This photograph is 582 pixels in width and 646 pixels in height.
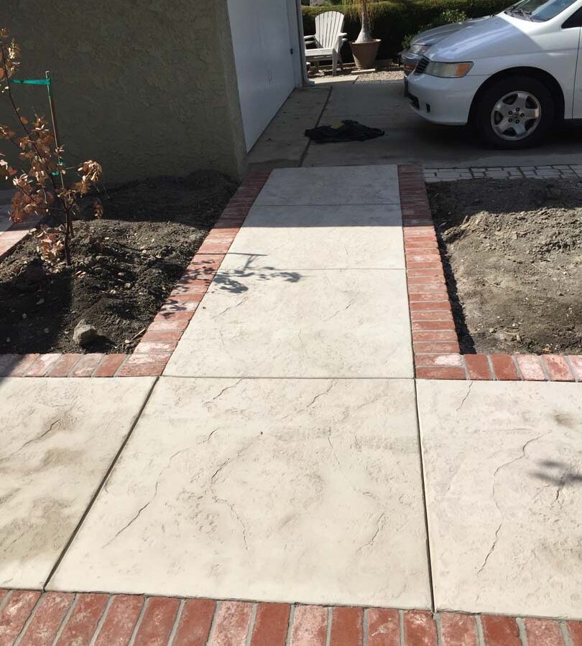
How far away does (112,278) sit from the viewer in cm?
498

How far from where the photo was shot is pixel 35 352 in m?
4.24

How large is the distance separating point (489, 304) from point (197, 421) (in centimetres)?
220

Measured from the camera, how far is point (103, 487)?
3.06m

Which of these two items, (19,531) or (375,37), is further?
(375,37)

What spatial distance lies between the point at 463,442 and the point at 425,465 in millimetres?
254

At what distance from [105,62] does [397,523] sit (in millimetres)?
5864

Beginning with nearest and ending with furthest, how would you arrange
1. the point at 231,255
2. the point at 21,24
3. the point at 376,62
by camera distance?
the point at 231,255 → the point at 21,24 → the point at 376,62

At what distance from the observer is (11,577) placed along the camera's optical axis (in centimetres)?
264

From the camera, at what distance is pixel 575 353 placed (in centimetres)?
381

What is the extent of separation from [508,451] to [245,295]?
7.47ft

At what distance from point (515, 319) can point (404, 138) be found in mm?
4942

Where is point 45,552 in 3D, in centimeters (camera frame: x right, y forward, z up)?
(-103, 275, -97)

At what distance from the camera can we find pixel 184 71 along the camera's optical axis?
22.1ft

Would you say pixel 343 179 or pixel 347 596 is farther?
pixel 343 179

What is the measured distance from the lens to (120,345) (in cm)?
425

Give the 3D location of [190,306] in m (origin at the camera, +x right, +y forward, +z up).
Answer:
(-0.72, 4.62, 0.11)

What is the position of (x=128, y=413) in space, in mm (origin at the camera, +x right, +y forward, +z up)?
(-882, 3531, -492)

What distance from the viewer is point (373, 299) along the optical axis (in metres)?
4.49

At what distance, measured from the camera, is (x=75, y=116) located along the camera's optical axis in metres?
7.07

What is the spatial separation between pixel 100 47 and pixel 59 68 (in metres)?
0.51

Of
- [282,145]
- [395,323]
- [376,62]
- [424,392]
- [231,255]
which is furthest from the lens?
[376,62]

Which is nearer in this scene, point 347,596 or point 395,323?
point 347,596
